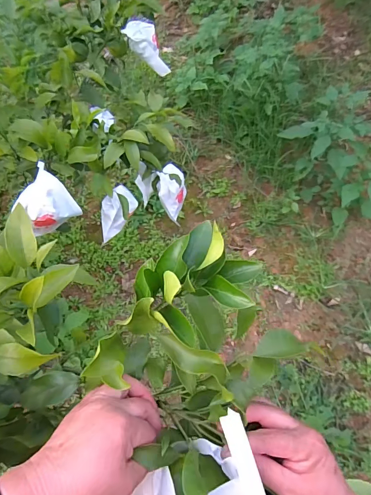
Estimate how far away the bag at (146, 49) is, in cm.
96.8
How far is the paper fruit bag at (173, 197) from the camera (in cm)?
98.5
